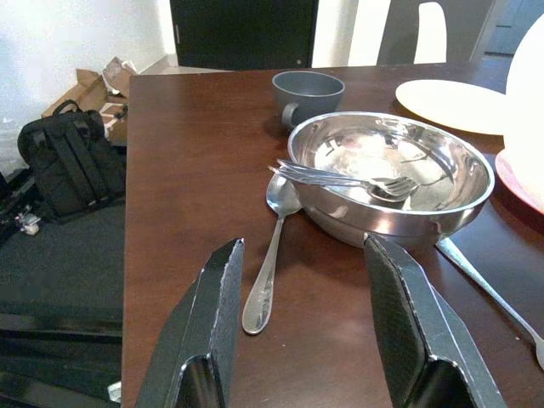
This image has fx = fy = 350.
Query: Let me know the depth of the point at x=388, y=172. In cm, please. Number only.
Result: 33.4
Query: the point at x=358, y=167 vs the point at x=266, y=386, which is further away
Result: point at x=358, y=167
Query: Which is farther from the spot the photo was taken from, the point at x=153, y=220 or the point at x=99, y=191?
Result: point at x=99, y=191
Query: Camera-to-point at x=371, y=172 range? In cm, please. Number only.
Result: 33.1
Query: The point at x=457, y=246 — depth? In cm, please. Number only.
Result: 30.9
